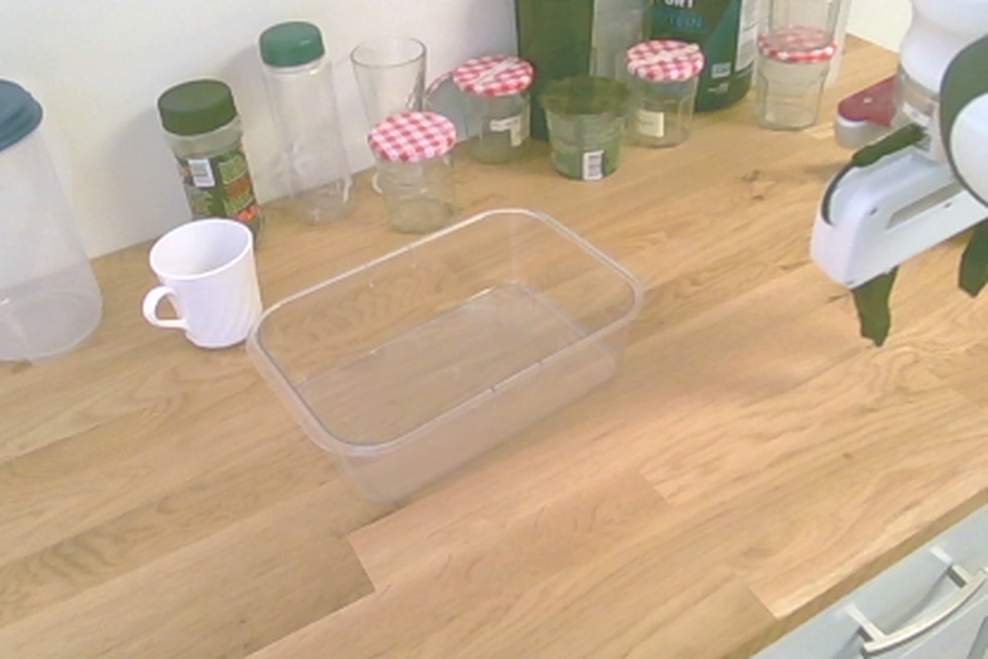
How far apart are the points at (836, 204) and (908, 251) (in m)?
0.072
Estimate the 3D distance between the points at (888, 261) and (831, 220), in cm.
5.6
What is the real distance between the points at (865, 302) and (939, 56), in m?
0.187
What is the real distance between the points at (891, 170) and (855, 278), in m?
0.070
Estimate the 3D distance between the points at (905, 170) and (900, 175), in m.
0.005
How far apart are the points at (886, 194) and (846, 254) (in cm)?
4.2
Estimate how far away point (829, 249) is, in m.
0.562
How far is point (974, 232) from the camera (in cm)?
64.5
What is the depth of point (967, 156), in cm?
40.8
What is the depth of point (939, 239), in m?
0.585
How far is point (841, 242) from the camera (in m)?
0.550
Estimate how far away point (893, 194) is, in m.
0.537
